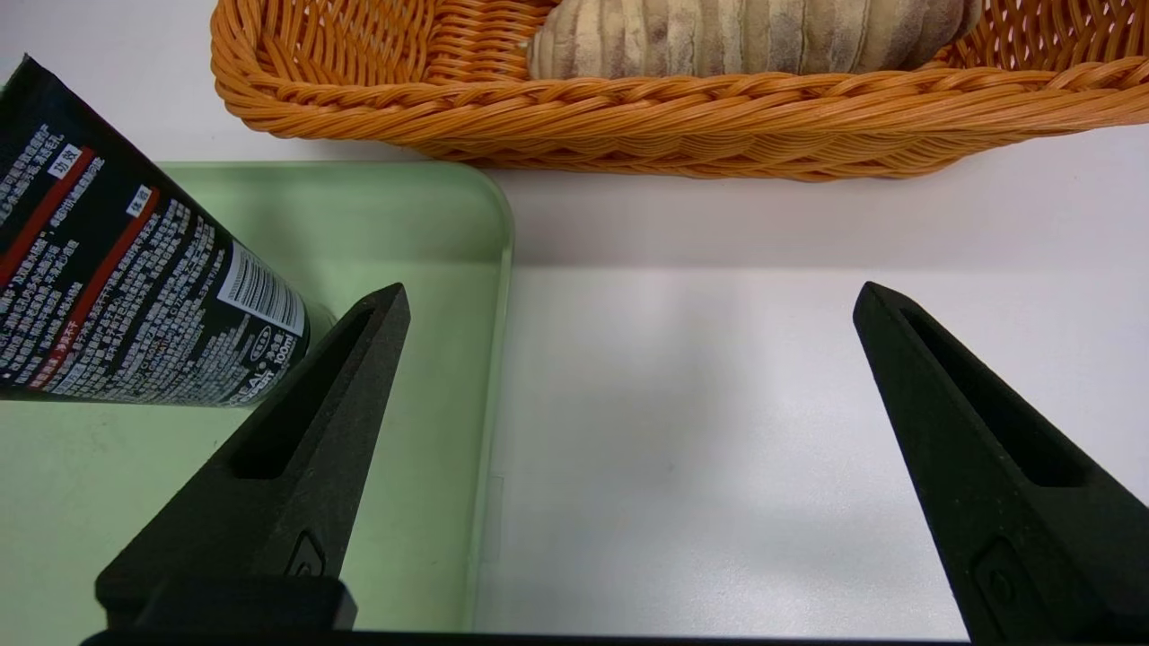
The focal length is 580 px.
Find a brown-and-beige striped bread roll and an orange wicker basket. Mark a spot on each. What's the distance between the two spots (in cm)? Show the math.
Brown-and-beige striped bread roll: at (612, 39), depth ~ 18.4 cm
Orange wicker basket: at (1066, 48), depth ~ 19.0 cm
Difference in the image plane ~ 15.0 cm
Depth difference = 19.0 - 18.4 = 0.6 cm
Straight-line distance = sqrt(difference in the image plane**2 + depth difference**2) = sqrt(15.0**2 + 0.6**2) = 15.0 cm
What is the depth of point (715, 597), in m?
0.203
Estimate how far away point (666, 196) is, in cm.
25.2
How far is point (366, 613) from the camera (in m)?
0.211
